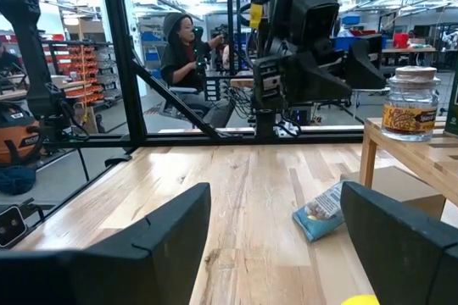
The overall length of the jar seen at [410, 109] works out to 64 mm.
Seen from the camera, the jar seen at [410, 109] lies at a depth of 233 mm.
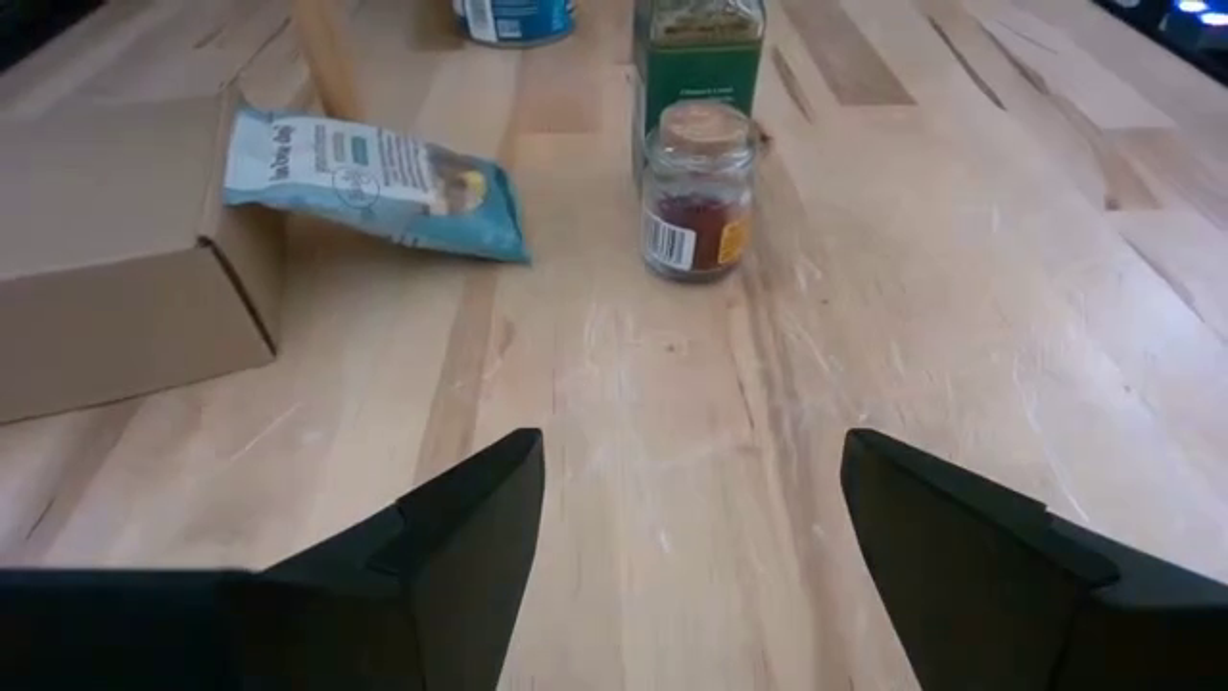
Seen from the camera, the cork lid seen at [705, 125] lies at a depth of 209 mm.
